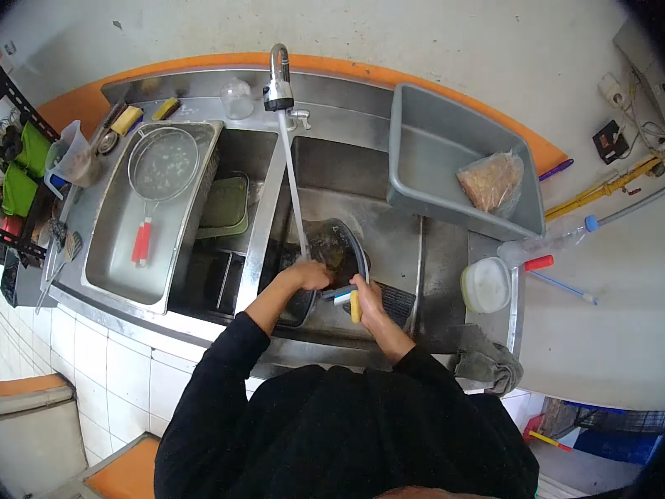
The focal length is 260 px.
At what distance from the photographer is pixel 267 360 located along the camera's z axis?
1.505 ft

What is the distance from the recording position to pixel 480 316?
1.881 feet

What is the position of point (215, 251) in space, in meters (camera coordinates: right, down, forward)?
(-0.393, 0.008, 0.797)

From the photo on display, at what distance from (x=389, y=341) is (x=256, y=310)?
256 mm

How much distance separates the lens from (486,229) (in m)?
0.635

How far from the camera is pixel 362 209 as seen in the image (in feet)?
3.018

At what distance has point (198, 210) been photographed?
0.631 meters

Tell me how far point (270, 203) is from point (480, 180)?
1.868 feet

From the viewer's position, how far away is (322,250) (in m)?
0.688

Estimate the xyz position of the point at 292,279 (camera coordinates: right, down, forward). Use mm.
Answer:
(-73, 56, 461)

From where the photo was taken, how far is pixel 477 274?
0.566 metres

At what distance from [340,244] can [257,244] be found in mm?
247

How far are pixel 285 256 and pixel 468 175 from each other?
0.619m

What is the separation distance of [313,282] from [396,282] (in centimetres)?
48.7

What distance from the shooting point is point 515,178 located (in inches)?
23.07

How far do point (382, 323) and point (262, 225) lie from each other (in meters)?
0.329

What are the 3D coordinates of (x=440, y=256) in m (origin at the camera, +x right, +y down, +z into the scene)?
(0.350, 0.023, 0.768)

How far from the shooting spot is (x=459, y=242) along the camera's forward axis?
665 millimetres
